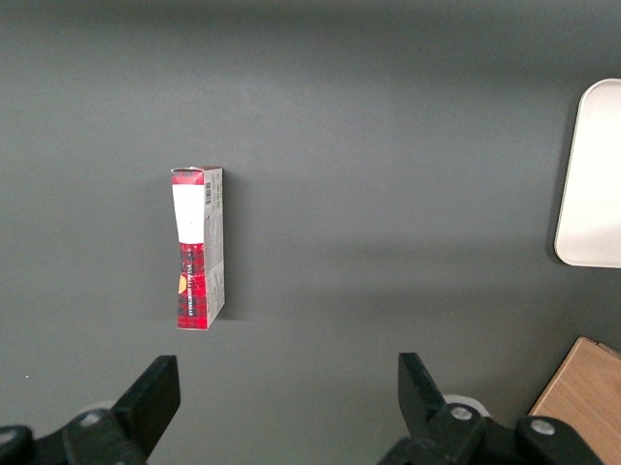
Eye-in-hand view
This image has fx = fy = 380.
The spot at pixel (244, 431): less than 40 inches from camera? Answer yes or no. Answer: yes
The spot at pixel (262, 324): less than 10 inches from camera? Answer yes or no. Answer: no
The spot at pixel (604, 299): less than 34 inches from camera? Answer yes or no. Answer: yes
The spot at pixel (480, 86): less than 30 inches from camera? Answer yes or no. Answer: yes
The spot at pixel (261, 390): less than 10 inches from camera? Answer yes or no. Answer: no
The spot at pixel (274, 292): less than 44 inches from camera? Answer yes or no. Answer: yes
